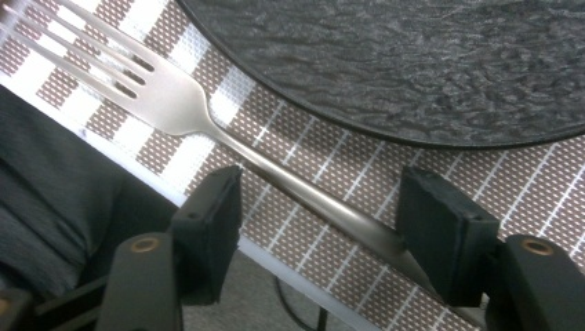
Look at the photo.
For the silver metal fork at (184, 106) and the point at (536, 305), how much farther from the camera is the first in millimetres? about 60 mm
How far away from the viewer does the point at (381, 51) sit in millimetres? about 94 mm
How far is the silver metal fork at (184, 106) away from the point at (417, 62) in millimetres? about 81 mm
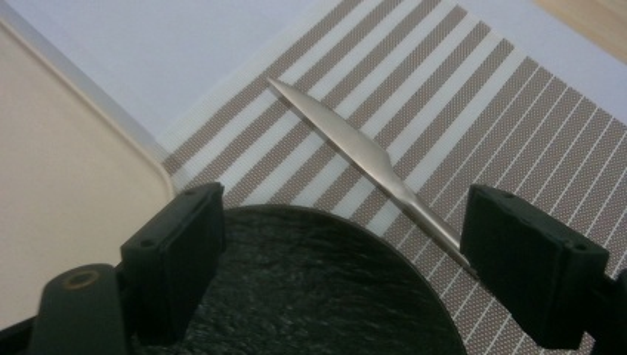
How far away from the viewer does the placemat at (472, 111) sit in millimetres? about 236 mm
How far is the placemat at (472, 111) away from the knife at (355, 151) in millimetres? about 95 mm
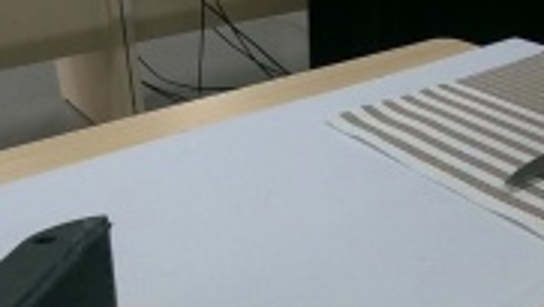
How far away from the viewer does the point at (335, 191) sit in millimetres? about 423 mm
How far is the white sheet at (247, 236) away from the point at (350, 284) in millimetres? about 73 mm
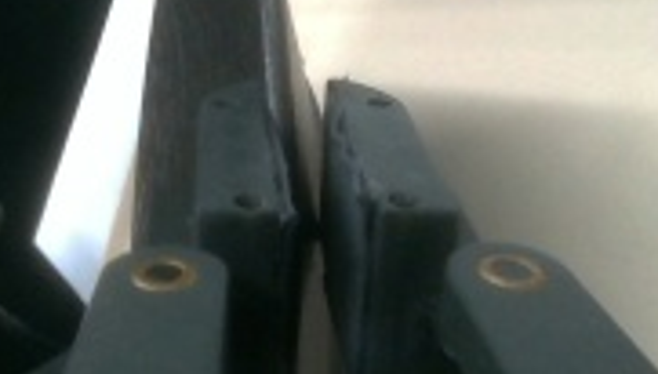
How far away from the viewer does the point at (314, 5) sit in millimetres? about 319 mm
How far is the point at (547, 179) away from the point at (125, 168) in millimetres? about 305 mm
